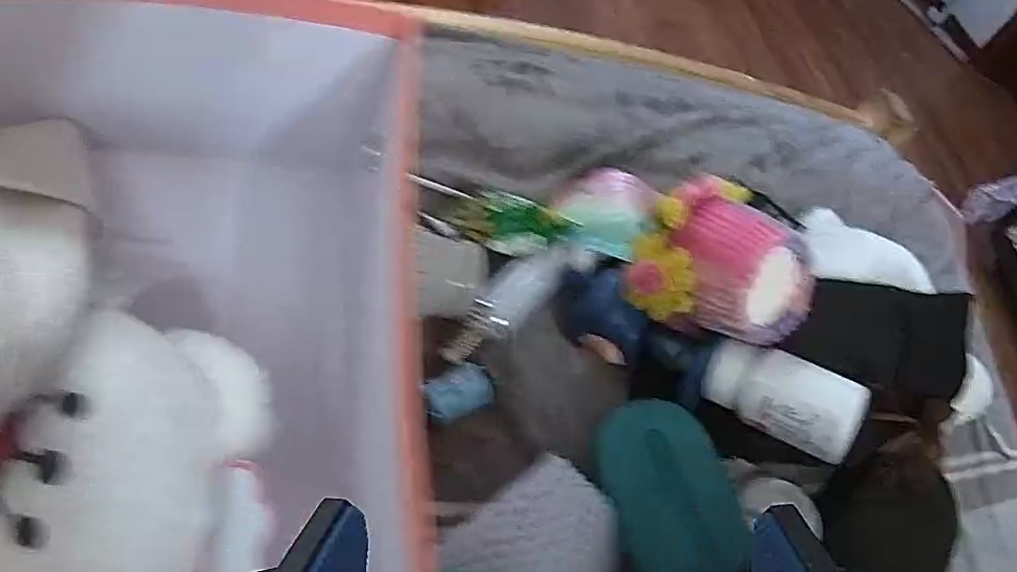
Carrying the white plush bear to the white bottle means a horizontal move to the right in the frame.
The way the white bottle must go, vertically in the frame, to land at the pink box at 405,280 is up.
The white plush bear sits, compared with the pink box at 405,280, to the left in the photo.
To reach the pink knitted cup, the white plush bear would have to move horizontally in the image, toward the right.
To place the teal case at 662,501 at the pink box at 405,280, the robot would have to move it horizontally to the left in the image.
